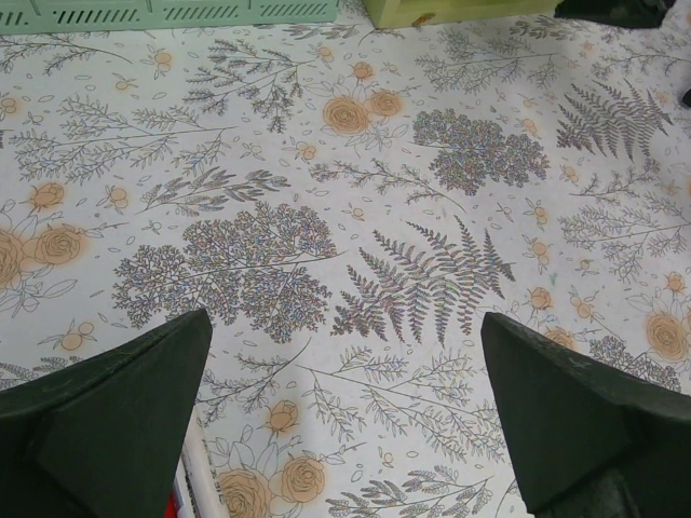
- Is it the surface at (296, 324) or the surface at (153, 339) that's farther from the camera? Reply in plain English.
- The surface at (296, 324) is further away.
- which one is more distant the surface at (27, 166) or the surface at (195, 346)
Reply in plain English.
- The surface at (27, 166) is more distant.
- Along the viewing direction, how far away is the surface at (358, 400)? Reply in plain English.
- It's roughly 310 millimeters from the lens.
- ok so the surface at (546, 33) and the surface at (37, 41), which one is further away from the camera in this shot
Reply in plain English.
- The more distant is the surface at (546, 33).
- How far apart, point to point, are the surface at (358, 400) and the surface at (195, 346)? Reply in plain English.
- Roughly 194 millimeters in a straight line.
